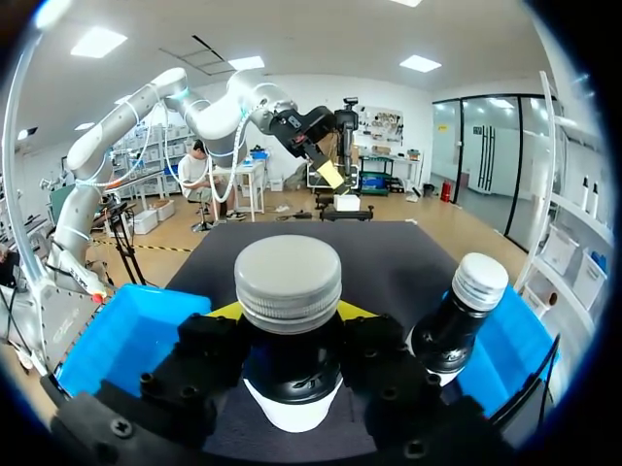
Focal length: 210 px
What's the 3D distance pixel (196, 159) to pixel (168, 106)? I need it in feet. Just the number.
6.1
I need to know which of pixel (402, 244) and pixel (372, 183) is farther from the camera.
pixel (372, 183)
Camera distance of pixel (159, 210)? I need it in feet. Just the number.
8.5
Depth reading at pixel (196, 159)? I need it in feet. Just the number.
7.1
